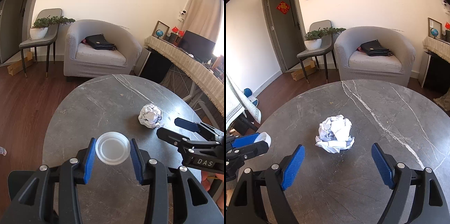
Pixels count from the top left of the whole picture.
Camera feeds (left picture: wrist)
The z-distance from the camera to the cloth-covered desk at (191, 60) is 696 mm.
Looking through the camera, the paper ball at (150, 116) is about 179 mm away.
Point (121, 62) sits 943 mm from the camera.
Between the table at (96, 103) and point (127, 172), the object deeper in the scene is the table at (96, 103).
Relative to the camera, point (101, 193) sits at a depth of 103 mm.
